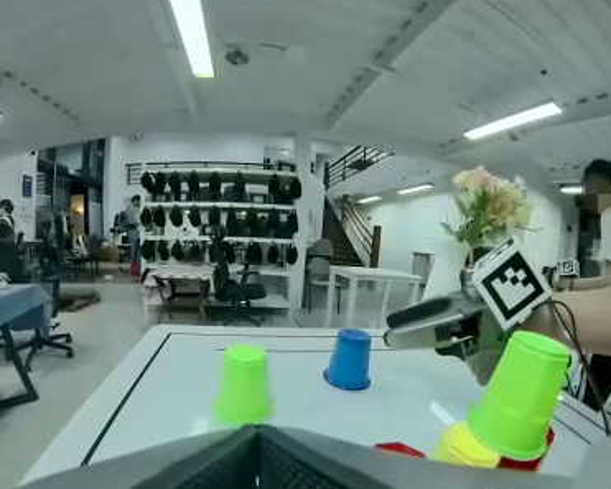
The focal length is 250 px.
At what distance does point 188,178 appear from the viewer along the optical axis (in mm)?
2834

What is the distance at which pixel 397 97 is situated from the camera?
10.071 feet

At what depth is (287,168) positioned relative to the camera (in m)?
3.397

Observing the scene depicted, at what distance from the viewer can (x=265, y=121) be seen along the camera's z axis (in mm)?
3634

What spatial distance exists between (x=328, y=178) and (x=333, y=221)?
49.63 inches

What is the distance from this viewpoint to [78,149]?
370.8 cm

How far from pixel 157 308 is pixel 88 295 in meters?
1.296

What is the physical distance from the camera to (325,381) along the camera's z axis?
0.341 metres

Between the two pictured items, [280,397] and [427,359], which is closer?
[280,397]

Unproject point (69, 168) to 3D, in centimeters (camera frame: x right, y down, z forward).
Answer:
(-444.2, -180.1, 360.5)

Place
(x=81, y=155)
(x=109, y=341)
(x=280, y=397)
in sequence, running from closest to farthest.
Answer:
(x=280, y=397), (x=109, y=341), (x=81, y=155)

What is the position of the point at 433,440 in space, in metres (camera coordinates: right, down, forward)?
(0.163, 0.213, 0.225)

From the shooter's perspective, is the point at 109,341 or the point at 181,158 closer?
the point at 109,341

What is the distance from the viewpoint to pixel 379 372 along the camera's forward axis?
0.387m

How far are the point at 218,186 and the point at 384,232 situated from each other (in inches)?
146.36

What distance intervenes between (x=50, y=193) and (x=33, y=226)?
2.448 feet

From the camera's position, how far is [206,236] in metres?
2.901

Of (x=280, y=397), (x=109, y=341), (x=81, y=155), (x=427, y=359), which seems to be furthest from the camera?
(x=81, y=155)

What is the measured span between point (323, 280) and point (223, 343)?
11.817ft

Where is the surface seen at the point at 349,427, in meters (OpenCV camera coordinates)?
(0.061, 0.206, 0.241)

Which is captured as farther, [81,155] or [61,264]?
[81,155]

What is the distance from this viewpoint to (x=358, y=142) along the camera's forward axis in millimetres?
3943

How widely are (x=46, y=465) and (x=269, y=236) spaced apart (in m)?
3.103
